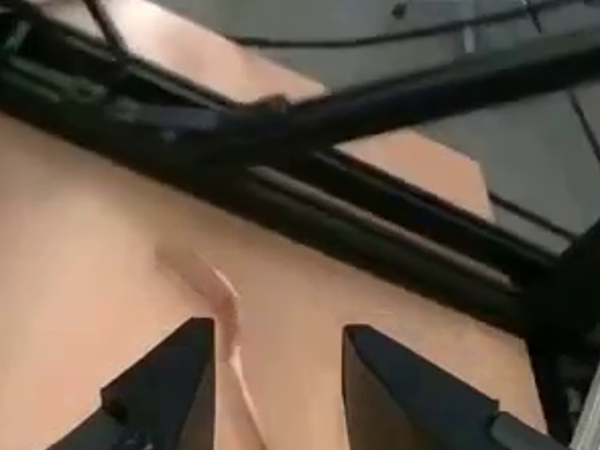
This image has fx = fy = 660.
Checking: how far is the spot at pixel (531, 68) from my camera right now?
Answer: That's 11.6 inches.
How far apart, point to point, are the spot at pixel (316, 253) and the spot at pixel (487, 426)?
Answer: 11.6 inches or so.
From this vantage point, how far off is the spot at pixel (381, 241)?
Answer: Estimated at 14.8 inches.
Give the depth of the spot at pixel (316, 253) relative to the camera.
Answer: Somewhere near 14.5 inches.
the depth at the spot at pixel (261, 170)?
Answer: That's 14.3 inches.
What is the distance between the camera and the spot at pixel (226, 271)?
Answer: Its depth is about 12.8 inches.
